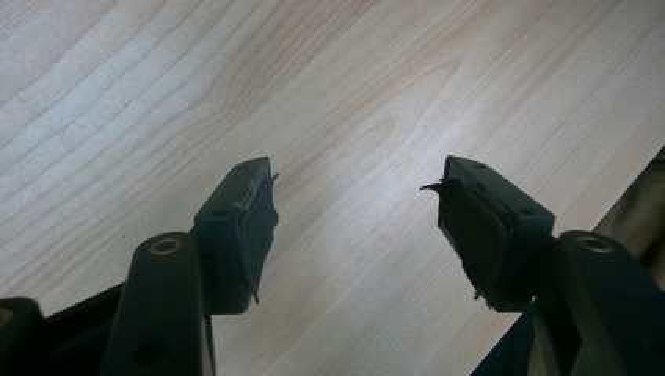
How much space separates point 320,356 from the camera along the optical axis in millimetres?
163

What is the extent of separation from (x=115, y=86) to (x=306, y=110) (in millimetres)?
83

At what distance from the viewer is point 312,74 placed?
163 mm

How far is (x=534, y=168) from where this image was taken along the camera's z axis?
18.6 cm

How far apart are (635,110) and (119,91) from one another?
0.277m

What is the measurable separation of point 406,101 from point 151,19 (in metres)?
0.123

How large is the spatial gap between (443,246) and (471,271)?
88mm

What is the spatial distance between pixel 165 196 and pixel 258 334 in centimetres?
7.6

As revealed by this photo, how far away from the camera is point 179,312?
0.186 ft

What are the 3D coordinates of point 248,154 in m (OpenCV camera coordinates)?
(-0.039, -0.016, 0.156)

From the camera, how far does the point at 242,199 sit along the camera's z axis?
0.273ft

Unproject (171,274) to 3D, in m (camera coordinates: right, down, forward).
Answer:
(-0.031, 0.017, 0.065)

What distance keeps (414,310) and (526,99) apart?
0.129 metres

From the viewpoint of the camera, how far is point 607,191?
0.195 metres

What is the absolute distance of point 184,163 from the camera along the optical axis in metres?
0.151

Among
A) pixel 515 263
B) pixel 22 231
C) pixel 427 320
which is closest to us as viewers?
pixel 515 263

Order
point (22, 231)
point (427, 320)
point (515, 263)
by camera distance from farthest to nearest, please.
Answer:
point (427, 320) > point (22, 231) > point (515, 263)

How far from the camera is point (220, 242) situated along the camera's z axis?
7.6 cm

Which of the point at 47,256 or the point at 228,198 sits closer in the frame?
the point at 228,198

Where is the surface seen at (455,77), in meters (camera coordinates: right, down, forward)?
(0.064, -0.058, 0.178)

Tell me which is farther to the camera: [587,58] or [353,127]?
[587,58]

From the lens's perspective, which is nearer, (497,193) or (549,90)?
(497,193)

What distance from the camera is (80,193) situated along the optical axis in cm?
14.3
